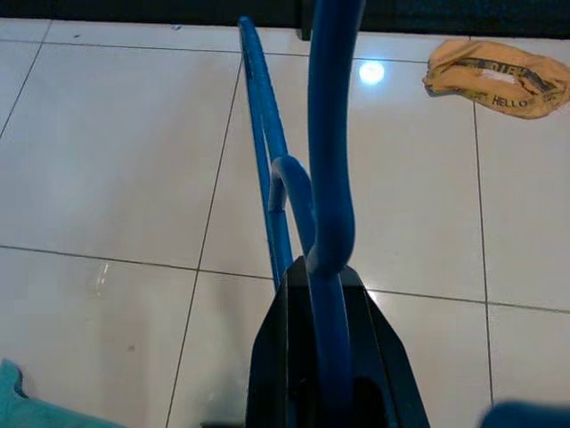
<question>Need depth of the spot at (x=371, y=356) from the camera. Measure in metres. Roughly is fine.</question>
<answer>0.07 metres</answer>
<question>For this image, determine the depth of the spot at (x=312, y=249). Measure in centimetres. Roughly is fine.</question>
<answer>7 centimetres</answer>
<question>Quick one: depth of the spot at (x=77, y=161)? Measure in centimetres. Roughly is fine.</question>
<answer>88 centimetres</answer>
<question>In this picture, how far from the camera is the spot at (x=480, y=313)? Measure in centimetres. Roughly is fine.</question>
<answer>74 centimetres</answer>
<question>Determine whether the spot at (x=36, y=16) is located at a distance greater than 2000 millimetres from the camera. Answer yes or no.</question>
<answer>no</answer>
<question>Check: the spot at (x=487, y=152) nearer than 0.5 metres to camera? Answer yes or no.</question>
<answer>no</answer>
